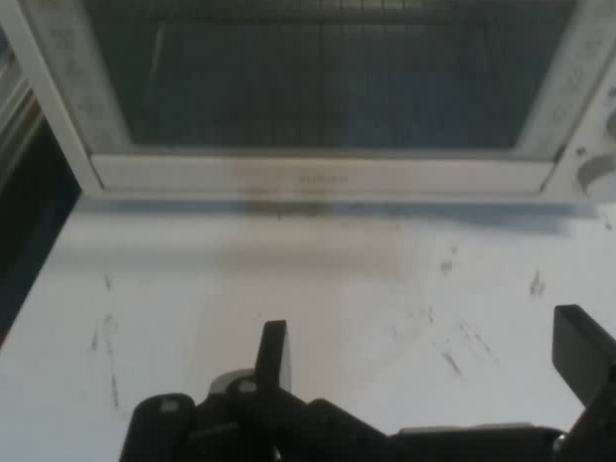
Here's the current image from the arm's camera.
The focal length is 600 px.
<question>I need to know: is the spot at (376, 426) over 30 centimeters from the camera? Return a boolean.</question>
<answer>True</answer>
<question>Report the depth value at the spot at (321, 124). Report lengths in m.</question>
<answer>The spot at (321, 124) sits about 0.487 meters away.</answer>
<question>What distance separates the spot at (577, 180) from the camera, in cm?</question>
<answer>52.2 centimeters or so.</answer>
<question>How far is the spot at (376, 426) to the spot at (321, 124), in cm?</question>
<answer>23.9 centimeters or so.</answer>
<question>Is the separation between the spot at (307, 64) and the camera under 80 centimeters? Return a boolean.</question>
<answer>True</answer>
